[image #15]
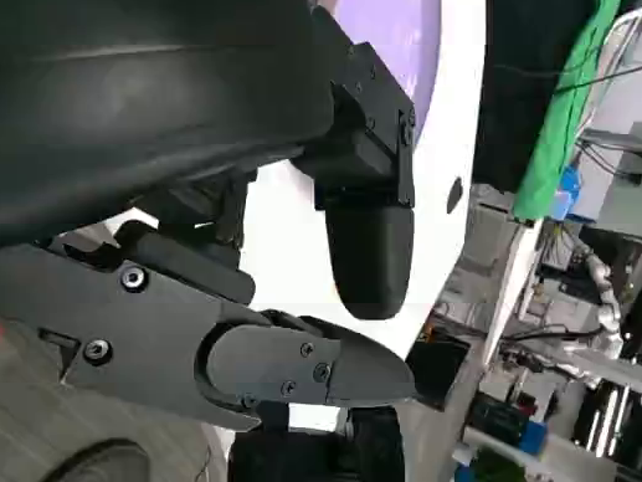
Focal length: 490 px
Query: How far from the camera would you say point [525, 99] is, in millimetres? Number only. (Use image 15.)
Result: 897
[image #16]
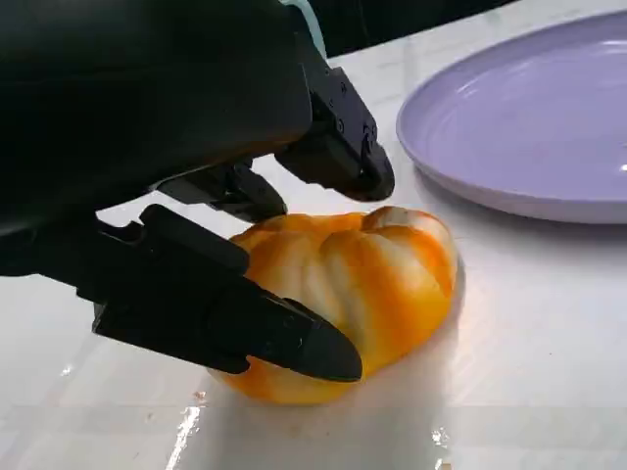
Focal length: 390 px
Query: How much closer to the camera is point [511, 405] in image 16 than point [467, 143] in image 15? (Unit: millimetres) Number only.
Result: 595
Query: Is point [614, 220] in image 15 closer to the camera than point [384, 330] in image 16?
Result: no
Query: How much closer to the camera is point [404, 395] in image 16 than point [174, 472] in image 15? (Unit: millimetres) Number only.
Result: 1271
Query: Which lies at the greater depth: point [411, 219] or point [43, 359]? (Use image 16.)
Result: point [43, 359]
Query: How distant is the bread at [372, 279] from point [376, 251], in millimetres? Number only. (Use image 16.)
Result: 10
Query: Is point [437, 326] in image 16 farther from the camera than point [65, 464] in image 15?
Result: no
